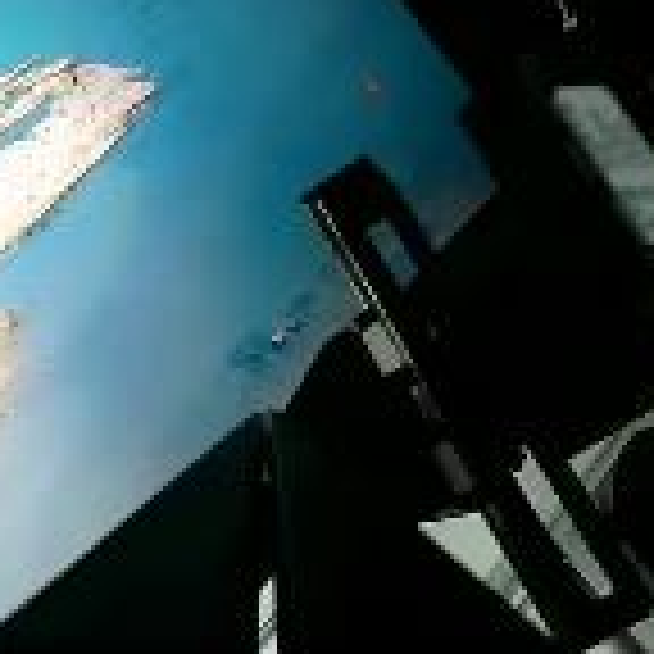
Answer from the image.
### Quick one: depth of point (29, 247), in centimeters?
58.3 centimetres.

### Tell me the distance from the camera to point (161, 470). (in centimeters)
59.3 centimetres.

### What depth does the camera see point (392, 124) at, in centimeters?
72.7 centimetres.

### Now find how far point (206, 229) is from point (11, 2). (in centimeters)
17.2 centimetres.

### For the log: distance between point (29, 247) and point (161, 470), in centimeters?
14.1 centimetres.

### From the camera, how far is point (206, 229), in centimeters?
64.0 centimetres.

### I'd like the distance from the camera to point (11, 2). (in centimeters)
60.8 centimetres.

